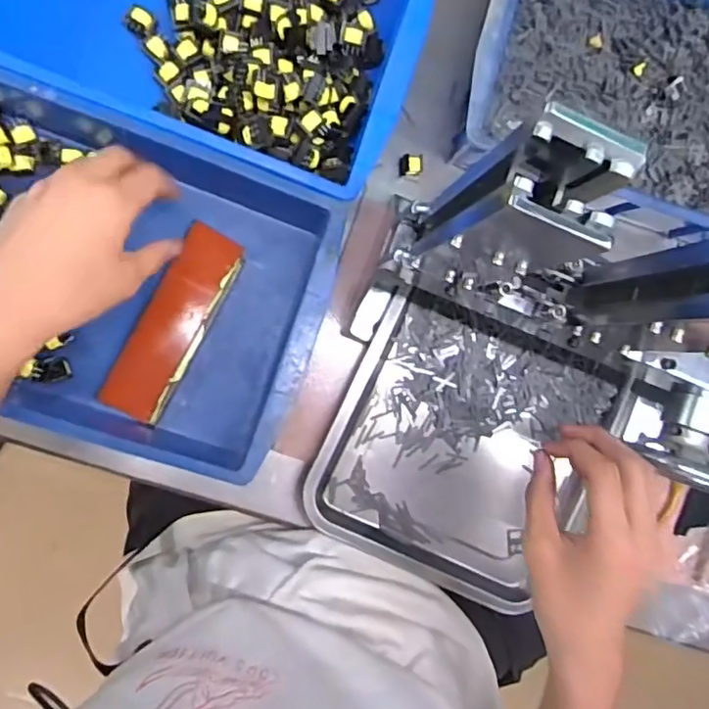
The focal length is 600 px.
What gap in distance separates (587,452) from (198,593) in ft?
1.040

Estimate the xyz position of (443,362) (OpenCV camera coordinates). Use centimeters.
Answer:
(8.3, 0.8, 55.6)

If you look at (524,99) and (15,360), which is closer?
(15,360)

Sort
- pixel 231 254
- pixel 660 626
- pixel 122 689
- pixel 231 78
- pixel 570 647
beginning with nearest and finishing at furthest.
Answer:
pixel 122 689 → pixel 570 647 → pixel 231 78 → pixel 231 254 → pixel 660 626

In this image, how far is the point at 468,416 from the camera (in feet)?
1.836

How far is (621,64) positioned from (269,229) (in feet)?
1.176

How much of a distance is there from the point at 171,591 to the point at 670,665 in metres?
0.662

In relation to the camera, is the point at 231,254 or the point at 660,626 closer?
the point at 231,254

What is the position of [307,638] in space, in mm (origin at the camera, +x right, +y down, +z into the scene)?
(-32, 198, 415)

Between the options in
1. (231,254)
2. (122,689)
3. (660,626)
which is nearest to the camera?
(122,689)

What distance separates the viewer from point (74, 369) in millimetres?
513

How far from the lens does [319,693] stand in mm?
364

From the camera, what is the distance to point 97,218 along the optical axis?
13.85 inches

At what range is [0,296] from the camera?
328 mm

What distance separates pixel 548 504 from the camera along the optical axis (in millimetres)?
398

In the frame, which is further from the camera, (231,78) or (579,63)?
(579,63)

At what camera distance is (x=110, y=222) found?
35.8 centimetres

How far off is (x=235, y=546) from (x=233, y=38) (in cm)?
43.2

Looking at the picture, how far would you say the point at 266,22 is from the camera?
0.513 metres

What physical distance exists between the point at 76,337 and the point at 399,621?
1.202 ft

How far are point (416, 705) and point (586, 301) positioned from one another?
29.5cm

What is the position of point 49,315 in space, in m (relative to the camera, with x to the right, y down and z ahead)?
(-0.176, -0.022, 0.343)

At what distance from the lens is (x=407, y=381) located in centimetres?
55.8
